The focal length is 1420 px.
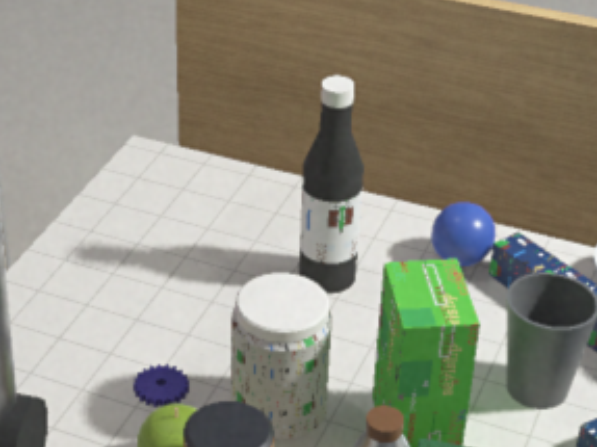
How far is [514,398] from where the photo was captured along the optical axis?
134.4 cm

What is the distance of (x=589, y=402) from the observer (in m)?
1.348

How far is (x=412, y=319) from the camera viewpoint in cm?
118.5

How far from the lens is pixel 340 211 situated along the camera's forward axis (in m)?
1.405

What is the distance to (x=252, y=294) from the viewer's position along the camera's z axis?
125.1 centimetres

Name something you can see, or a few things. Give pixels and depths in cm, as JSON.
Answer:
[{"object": "cup", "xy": [539, 348], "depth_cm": 128.4}, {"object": "jar", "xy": [281, 352], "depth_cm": 122.1}]

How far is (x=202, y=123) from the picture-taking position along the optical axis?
184.2cm
